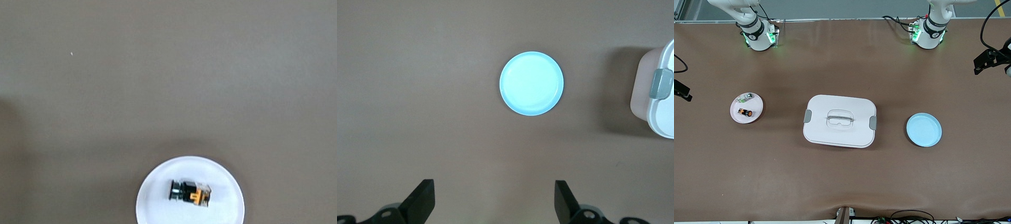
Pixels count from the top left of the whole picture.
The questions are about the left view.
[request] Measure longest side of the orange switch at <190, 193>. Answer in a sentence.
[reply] Measured end to end, the orange switch at <190, 193> is approximately 66 mm.
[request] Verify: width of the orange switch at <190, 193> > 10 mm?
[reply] Yep
